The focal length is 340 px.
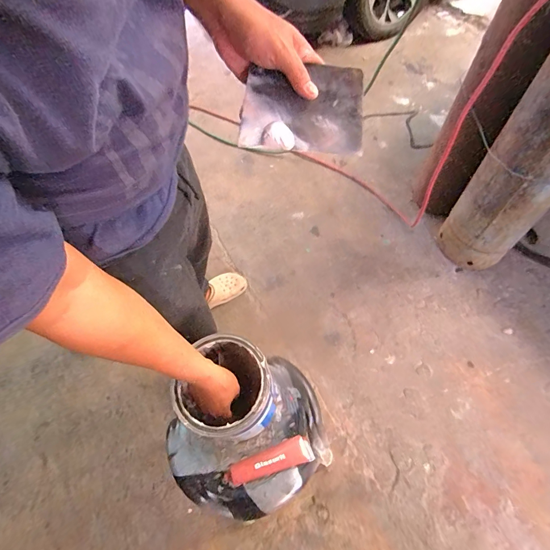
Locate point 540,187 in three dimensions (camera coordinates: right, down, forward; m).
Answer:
(0.777, -0.255, 0.993)

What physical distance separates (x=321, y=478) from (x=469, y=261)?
984 mm

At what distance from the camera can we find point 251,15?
0.348 metres

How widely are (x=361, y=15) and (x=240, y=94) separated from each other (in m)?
0.916

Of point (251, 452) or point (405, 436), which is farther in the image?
point (405, 436)

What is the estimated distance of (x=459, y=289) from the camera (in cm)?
133.8

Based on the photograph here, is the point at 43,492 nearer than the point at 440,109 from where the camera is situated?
Yes

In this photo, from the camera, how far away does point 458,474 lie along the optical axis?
1027 mm

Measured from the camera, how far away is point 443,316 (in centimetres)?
129.8

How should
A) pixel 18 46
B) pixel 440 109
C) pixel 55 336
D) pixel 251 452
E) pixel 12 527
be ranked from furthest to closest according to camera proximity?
pixel 440 109, pixel 12 527, pixel 251 452, pixel 55 336, pixel 18 46

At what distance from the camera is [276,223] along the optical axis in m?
1.555

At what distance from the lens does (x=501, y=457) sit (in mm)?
1050

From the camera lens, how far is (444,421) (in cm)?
110.5

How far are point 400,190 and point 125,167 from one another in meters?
1.469

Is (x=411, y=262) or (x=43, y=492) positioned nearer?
(x=43, y=492)

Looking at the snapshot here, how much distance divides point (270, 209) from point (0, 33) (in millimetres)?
1441

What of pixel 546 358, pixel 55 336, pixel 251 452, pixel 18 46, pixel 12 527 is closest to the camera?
pixel 18 46

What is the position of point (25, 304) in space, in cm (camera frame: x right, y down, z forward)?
(-21.0, 2.5, 28.5)

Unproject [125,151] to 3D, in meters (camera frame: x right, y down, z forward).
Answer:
(-0.153, -0.126, 0.347)

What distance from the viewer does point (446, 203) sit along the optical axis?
54.75 inches

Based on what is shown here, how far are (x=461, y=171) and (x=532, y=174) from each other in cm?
34.5

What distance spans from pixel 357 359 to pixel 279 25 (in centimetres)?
106.6

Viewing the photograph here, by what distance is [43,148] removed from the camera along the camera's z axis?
0.249m
